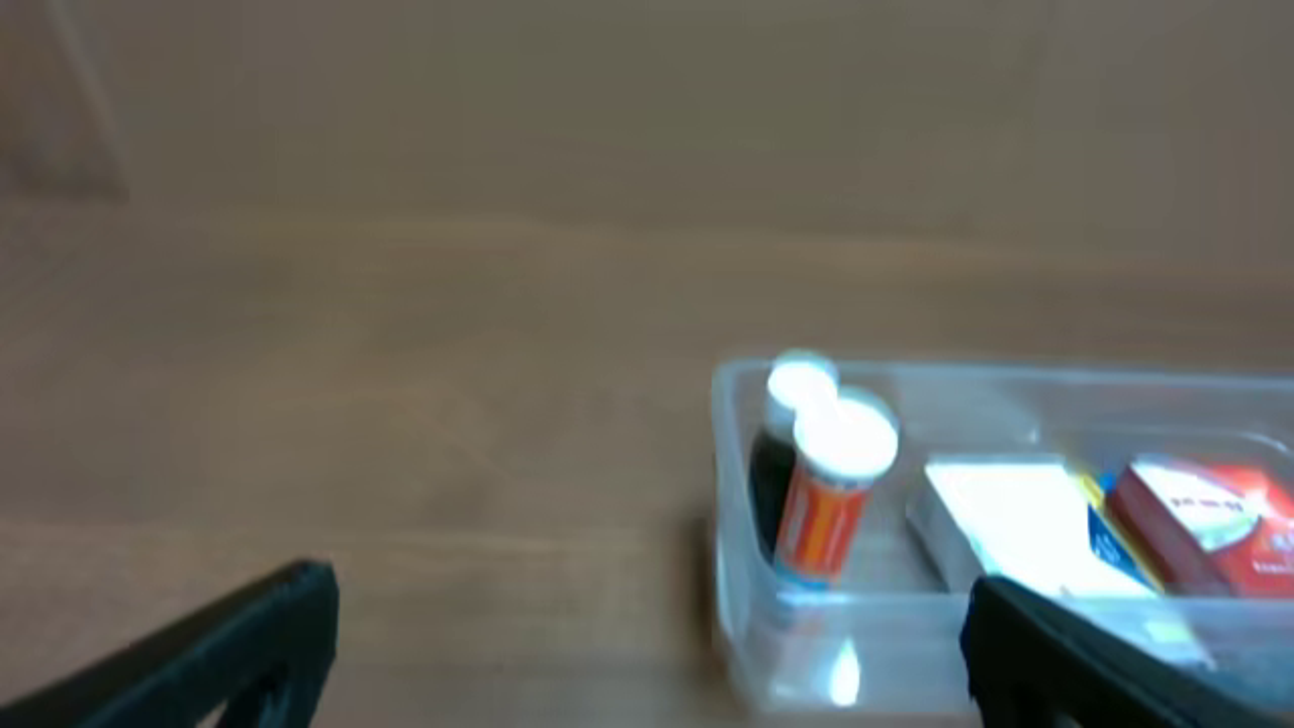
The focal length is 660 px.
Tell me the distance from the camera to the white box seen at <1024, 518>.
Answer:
31.6 centimetres.
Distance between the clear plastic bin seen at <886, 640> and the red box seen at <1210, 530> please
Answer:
17.1 centimetres.
